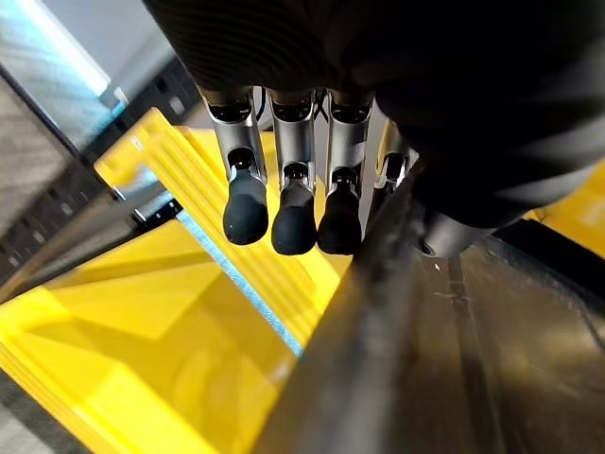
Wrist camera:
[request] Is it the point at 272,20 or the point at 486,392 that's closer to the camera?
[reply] point at 272,20
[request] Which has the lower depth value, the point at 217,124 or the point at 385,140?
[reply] point at 217,124
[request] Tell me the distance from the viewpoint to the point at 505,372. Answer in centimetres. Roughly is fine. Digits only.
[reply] 10
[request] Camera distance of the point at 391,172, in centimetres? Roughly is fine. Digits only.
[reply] 15
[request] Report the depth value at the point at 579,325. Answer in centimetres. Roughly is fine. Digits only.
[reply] 17
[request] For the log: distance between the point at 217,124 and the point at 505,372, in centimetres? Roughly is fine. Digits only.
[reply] 14
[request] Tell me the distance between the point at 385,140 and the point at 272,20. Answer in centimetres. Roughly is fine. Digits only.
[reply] 10
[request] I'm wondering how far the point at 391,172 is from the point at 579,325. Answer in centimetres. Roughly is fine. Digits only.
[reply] 14
